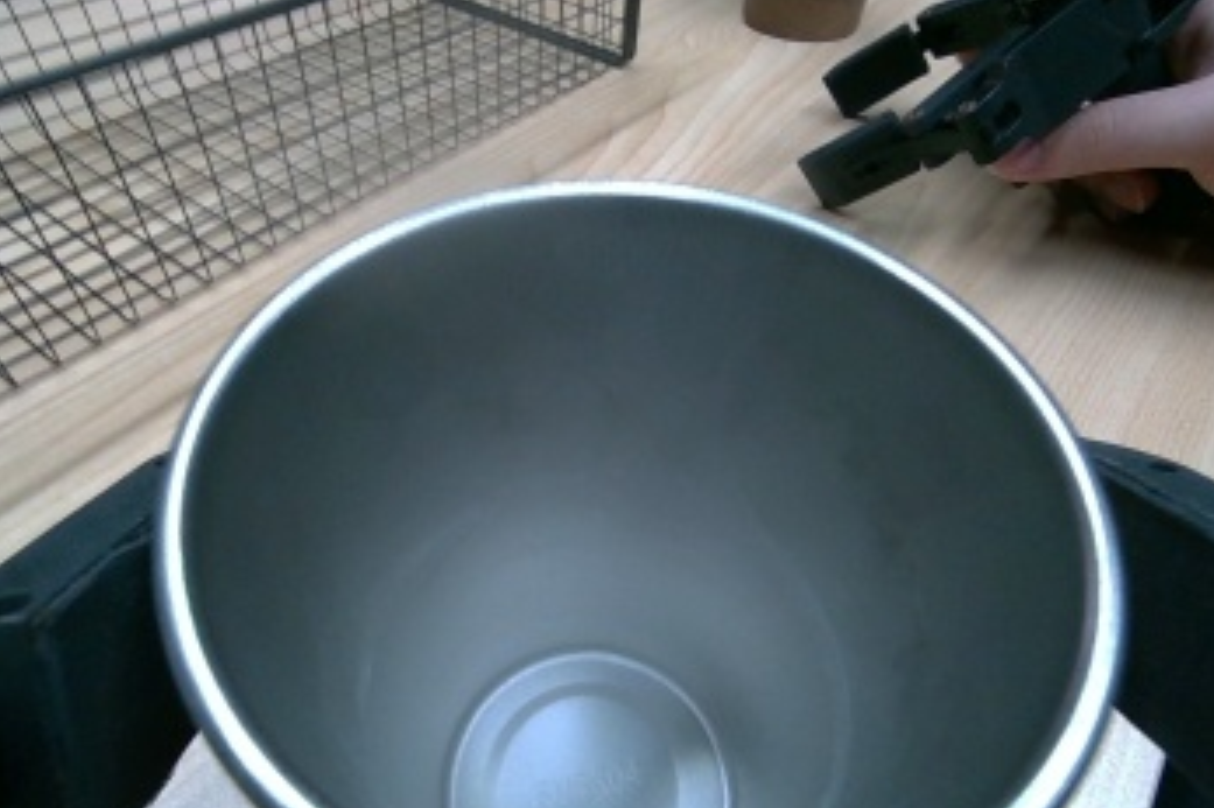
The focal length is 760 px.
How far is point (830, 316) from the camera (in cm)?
8.6
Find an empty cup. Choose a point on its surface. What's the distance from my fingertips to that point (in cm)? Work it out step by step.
Where the fingertips would meet: at (635, 463), depth ≈ 11.4 cm
Empty cup: at (617, 519), depth ≈ 12.6 cm
Ahead = object depth - fingertip depth = 12.6 - 11.4 = 1.2 cm
Right of the fingertips ≈ -0.2 cm
Down from the fingertips ≈ 1.0 cm
Distance = sqrt(ahead^2 + right^2 + down^2) = sqrt(1.2^2 + (-0.2)^2 + 1.0^2) = 1.6 cm
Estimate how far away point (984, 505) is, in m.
0.074
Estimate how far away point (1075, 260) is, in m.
0.284
